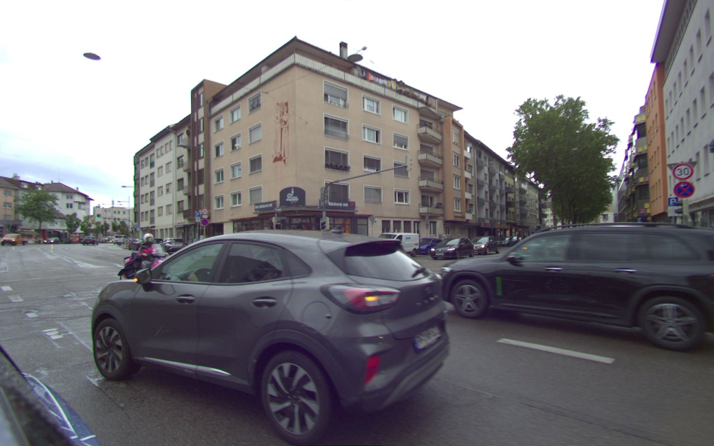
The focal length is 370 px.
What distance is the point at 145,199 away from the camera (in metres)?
61.4

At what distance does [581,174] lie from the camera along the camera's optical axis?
41575 mm

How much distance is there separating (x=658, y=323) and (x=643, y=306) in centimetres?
26

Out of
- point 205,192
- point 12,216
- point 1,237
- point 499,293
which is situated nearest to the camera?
point 499,293

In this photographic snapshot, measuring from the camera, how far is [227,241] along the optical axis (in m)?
38.4

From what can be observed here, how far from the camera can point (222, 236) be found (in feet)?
129

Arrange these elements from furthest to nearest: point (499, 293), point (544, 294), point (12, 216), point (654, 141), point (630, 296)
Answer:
point (12, 216)
point (654, 141)
point (499, 293)
point (544, 294)
point (630, 296)

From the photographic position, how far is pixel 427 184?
42.7 metres

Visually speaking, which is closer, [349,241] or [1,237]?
[349,241]

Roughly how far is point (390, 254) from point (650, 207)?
29459 mm

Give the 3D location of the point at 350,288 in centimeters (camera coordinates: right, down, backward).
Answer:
(-1, 50, -283)

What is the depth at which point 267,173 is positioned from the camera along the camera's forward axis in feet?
106

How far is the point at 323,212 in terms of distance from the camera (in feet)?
85.8

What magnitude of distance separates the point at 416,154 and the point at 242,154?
18301 millimetres

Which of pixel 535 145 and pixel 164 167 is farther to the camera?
pixel 164 167

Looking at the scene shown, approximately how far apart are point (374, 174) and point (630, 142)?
124ft

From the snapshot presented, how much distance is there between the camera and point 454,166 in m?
46.1

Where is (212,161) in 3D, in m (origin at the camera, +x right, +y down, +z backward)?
(-15.46, -6.54, -41.32)

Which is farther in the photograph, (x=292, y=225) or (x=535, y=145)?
(x=535, y=145)

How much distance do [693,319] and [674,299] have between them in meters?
0.29

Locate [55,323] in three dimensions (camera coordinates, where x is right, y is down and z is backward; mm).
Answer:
(-7548, 2522, -9468)

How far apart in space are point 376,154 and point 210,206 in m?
19.6

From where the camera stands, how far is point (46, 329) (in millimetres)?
8690
